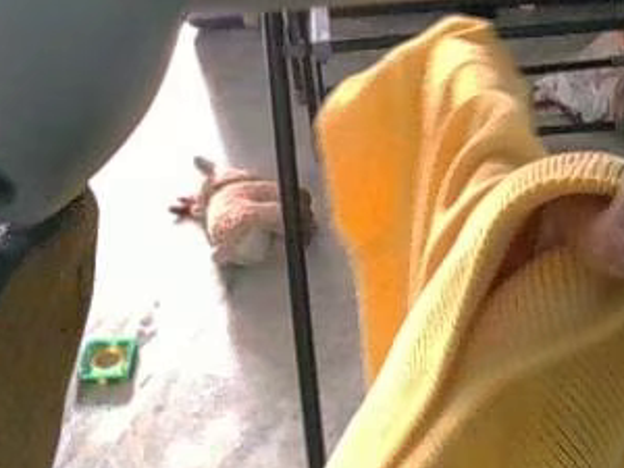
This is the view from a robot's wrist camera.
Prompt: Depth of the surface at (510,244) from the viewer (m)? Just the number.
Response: 0.090

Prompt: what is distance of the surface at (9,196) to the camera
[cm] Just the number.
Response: 7.3

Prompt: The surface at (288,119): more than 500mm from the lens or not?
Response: Yes

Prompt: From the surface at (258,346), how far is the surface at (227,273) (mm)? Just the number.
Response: 158

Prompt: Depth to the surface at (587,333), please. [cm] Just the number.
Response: 8.4

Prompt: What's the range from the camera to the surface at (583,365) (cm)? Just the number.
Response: 8.7

